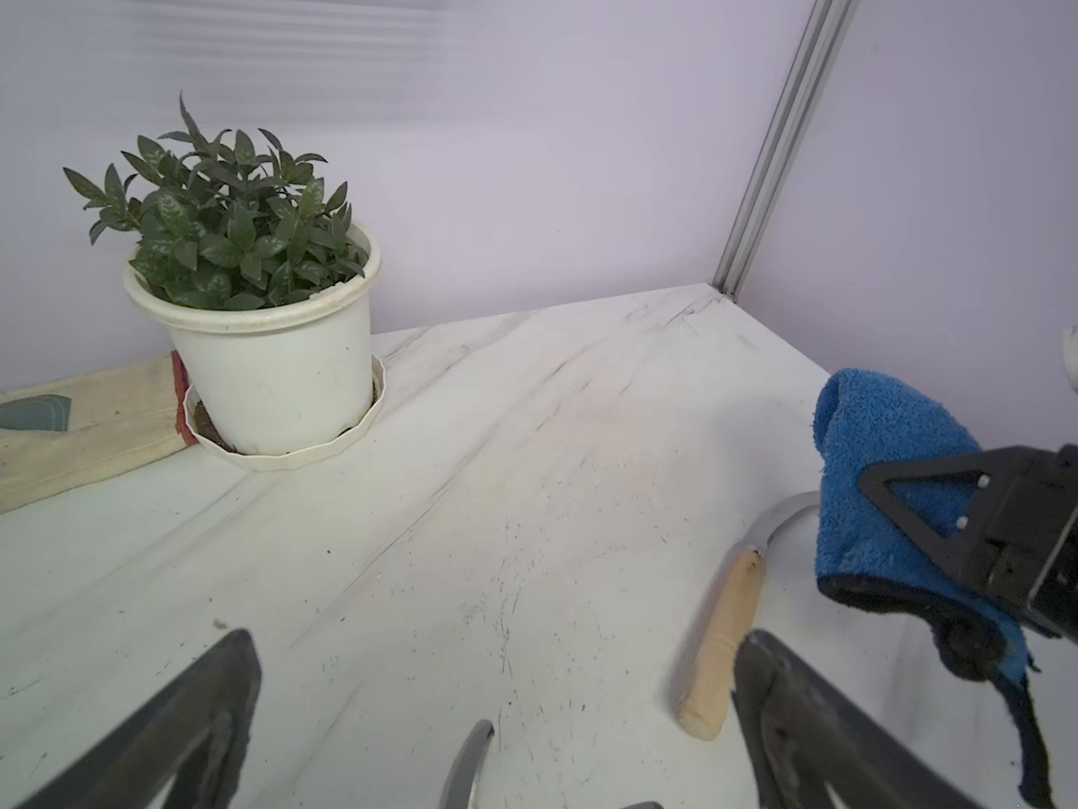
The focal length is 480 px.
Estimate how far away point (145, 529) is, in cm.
33.6
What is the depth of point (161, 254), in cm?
29.3
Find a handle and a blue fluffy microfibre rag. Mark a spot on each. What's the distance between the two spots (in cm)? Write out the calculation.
Handle: pixel (703, 705), depth ≈ 26.2 cm
Blue fluffy microfibre rag: pixel (878, 422), depth ≈ 28.9 cm
Offset in the image plane ≈ 18.6 cm
Depth offset = 28.9 - 26.2 = 2.7 cm
Total distance = √(offset in the image plane² + depth offset²) = √(18.6² + 2.7²) = 18.8 cm
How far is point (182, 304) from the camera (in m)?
0.288
